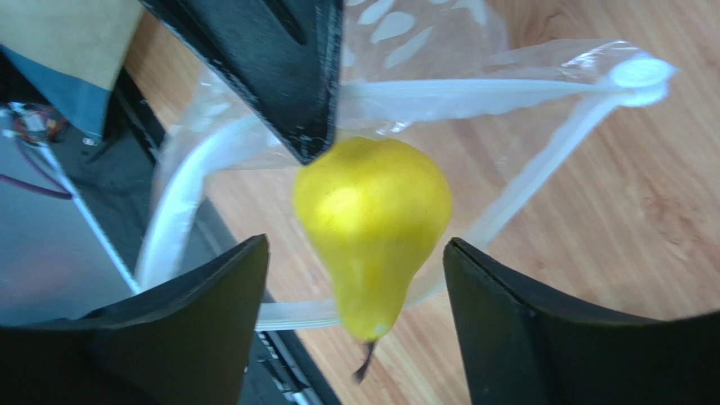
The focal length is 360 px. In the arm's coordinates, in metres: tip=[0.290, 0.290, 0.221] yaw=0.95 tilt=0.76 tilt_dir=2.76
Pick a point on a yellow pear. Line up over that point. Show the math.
Yellow pear: pixel (372, 228)
Where the gripper would land: (354, 242)
Error right in the image ≈ 0.007 m
Error up in the image ≈ 0.006 m
Image right, in the arm's axes = (cos(yaw), sin(yaw)) = (cos(0.95), sin(0.95)) = (0.582, 0.813)
Image up, in the arm's axes = (-sin(yaw), cos(yaw)) = (-0.813, 0.582)
Move = error right × image right + error up × image up = 0.007 × (0.582, 0.813) + 0.006 × (-0.813, 0.582) = (-0.001, 0.009) m
Goal = tip + move = (0.290, 0.290) + (-0.001, 0.009) = (0.289, 0.299) m
Distance to move = √((-0.001)² + 0.009²) = 0.009 m
Lined up before the move (within 0.02 m)? 0.009 < 0.02, so yes
